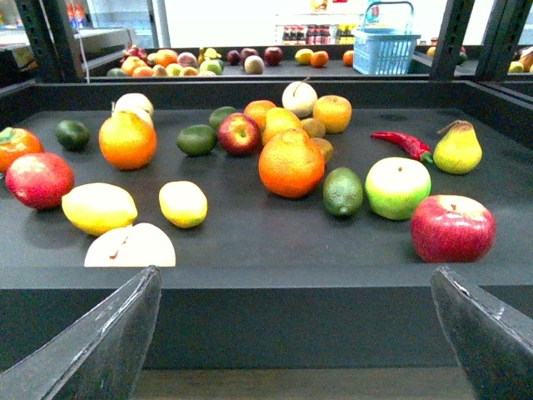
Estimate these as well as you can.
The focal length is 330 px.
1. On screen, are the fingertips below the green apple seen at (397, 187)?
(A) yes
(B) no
A
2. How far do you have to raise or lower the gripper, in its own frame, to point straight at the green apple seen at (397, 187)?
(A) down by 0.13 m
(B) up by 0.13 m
A
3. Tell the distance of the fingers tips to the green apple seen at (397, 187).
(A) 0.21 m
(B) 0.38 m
B
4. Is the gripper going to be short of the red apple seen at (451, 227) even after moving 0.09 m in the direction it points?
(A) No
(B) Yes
B
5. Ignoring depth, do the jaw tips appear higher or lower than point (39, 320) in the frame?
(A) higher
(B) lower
A
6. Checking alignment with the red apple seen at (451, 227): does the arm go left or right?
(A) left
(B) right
B
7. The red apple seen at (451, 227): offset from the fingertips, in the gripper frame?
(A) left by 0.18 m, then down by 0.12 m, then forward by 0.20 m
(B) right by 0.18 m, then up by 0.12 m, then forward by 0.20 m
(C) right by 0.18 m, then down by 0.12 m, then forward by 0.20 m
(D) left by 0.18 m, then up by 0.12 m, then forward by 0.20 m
C
